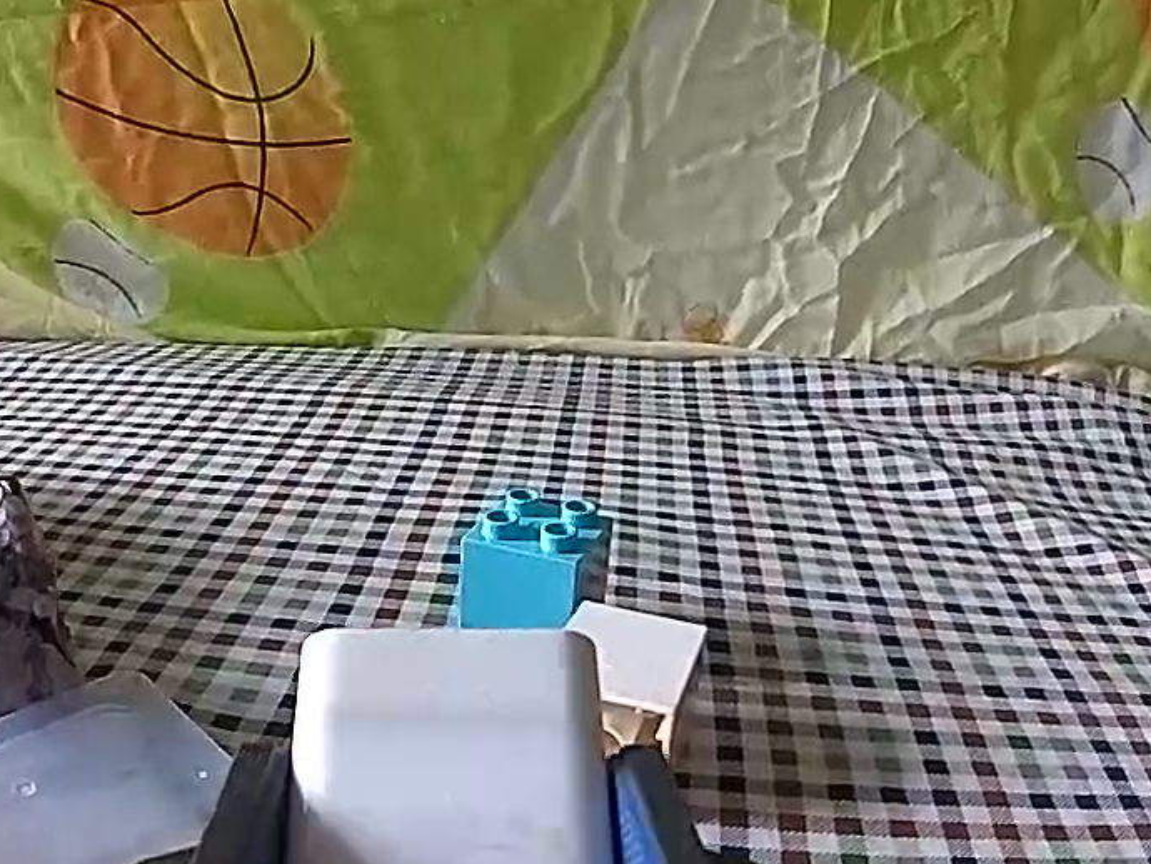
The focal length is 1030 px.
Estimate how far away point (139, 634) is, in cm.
28.6
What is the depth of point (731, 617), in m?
0.30
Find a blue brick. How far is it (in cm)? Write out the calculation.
Location: (527, 552)
Endpoints: (460, 554), (606, 569)
Span in pixels = sqrt((606 - 460)^2 + (569 - 554)^2) = 147 px
Actual span ≈ 3.8 cm
Depth = focal length * actual span / span in pixels = 1030 * 3.8 / 147 = 26.6 cm
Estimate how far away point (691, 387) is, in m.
0.49
